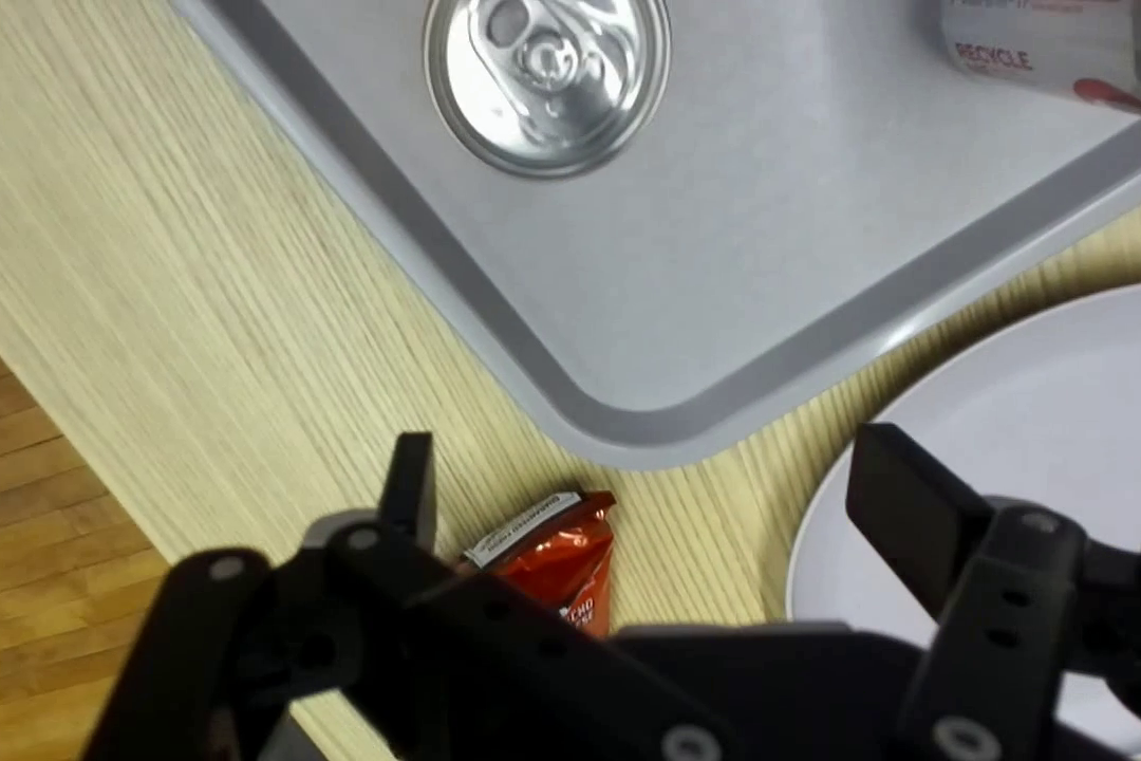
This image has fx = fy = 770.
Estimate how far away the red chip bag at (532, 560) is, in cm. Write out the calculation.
Physical size ≈ 6.2 cm
Endpoints: (463, 558), (609, 564)
Size in the image = √((609 - 463)² + (564 - 558)²) = 146 px
Depth = focal length × physical size / size in the image = 770 × 6.2 / 146 = 32.7 cm
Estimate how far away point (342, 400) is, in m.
0.329
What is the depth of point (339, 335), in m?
0.317
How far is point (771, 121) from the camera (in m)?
0.273
